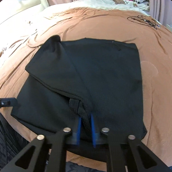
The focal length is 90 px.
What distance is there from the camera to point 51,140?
2.57 inches

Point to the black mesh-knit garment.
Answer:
[101, 75]

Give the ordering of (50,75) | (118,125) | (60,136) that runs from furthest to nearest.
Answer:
(50,75) > (118,125) > (60,136)

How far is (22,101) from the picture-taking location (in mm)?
194

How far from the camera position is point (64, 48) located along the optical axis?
263 mm

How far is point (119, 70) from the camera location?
0.192 meters

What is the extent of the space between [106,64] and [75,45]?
0.134 metres

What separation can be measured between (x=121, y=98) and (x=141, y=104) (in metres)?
0.047

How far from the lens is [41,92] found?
19.6 centimetres

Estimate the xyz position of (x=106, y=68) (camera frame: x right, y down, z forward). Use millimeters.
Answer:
(47, -40, 199)

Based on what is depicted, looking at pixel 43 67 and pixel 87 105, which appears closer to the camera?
pixel 87 105

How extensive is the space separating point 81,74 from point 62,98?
0.221 feet

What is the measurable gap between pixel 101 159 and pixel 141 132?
88 millimetres

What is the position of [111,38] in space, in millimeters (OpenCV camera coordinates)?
(96, -181, 288)

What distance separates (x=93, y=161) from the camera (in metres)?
0.119

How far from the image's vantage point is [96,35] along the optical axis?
12.22 inches

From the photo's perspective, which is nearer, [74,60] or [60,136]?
[60,136]

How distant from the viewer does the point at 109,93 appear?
0.167 m
